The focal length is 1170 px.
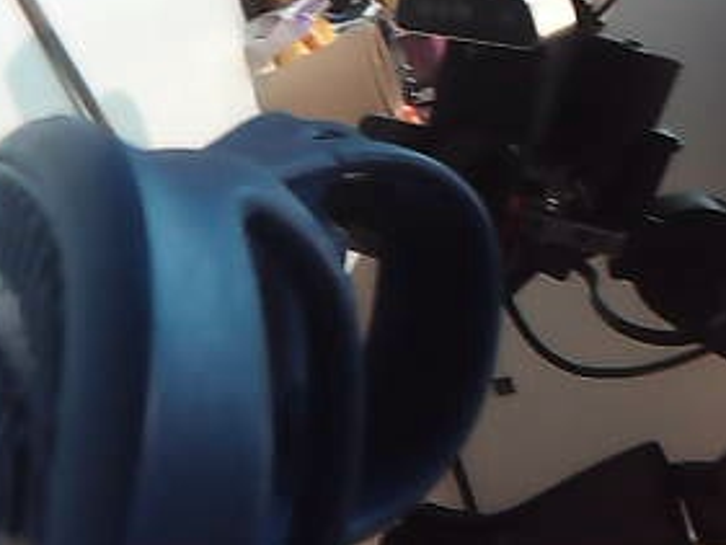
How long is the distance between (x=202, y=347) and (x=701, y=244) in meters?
0.485

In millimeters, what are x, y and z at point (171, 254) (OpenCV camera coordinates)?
(-19, -2, 114)

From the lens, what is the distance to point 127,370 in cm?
10.7

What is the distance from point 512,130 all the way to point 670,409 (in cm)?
361.5

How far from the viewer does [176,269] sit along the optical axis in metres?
0.113

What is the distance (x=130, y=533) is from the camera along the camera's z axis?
0.100 meters

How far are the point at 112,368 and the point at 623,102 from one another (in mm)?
475

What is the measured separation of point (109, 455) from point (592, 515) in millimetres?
2605

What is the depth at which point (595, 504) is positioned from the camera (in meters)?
2.628

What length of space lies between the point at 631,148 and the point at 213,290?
47.2 cm

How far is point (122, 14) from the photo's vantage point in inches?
25.26

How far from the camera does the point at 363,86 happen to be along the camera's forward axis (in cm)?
83.9

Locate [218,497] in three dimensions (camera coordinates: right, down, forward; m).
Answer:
(-0.013, 0.020, 0.105)

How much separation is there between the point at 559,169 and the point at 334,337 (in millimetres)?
426

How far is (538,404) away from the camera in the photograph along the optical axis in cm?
405.7

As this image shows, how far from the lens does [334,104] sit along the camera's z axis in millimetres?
850

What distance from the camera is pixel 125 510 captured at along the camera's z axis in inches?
3.95

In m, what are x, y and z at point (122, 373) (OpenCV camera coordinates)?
(-0.022, 0.009, 0.107)
